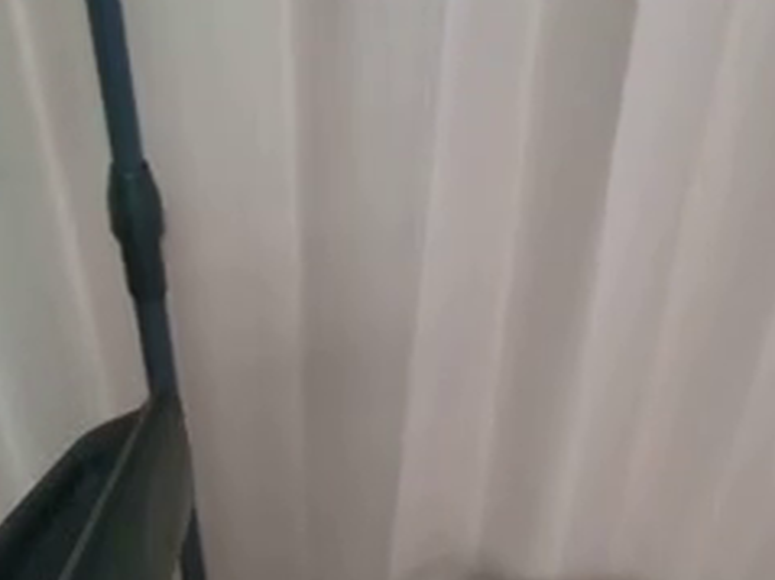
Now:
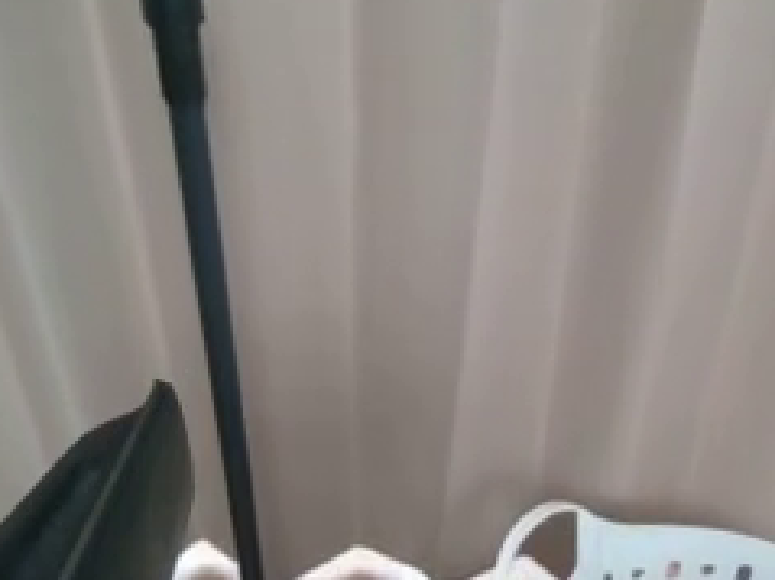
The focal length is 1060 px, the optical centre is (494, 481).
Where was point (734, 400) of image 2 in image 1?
[651, 493]
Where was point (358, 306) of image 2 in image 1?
[304, 417]
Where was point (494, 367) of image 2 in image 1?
[430, 469]
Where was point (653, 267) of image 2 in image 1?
[573, 386]
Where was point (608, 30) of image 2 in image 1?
[526, 189]
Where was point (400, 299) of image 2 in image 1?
[343, 412]
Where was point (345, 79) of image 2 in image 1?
[289, 228]
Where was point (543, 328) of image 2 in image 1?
[475, 434]
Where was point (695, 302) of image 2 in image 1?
[612, 414]
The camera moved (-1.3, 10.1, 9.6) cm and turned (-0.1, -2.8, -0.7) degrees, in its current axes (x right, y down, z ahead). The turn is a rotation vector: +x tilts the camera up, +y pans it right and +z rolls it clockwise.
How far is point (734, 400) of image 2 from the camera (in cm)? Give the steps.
Match in image 1: (651, 493)
Lens distortion: small
With the camera's turn undone = (651, 493) rotated by (0.1, 2.8, 0.7) degrees = (704, 493)
Parallax in y = 493 - 400 = 93 px
Pixels from centre = 493 - 481 = 12 px
Depth = (focal length * move down - pixels from centre * move ahead) / parallax = (1060 * 10.1 - 12 * 9.6) / 93 = (10706 - 115.2) / 93 = 10590.8 / 93 = 113.9 cm
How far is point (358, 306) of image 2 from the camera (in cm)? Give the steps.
Match in image 1: (304, 417)
Lens distortion: small
With the camera's turn undone = (304, 417) rotated by (0.1, 2.8, 0.7) degrees = (358, 414)
Parallax in y = 414 - 306 = 108 px
Pixels from centre = 414 - 481 = -67 px
Depth = (focal length * move down - pixels from centre * move ahead) / parallax = (1060 * 10.1 - (-67) * 9.6) / 108 = (10706 - (-643.2)) / 108 = 11349.2 / 108 = 105.1 cm
